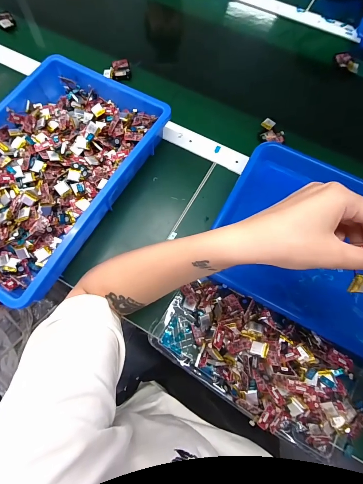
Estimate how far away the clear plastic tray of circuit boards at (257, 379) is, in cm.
33.7
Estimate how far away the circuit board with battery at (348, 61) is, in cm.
53.1
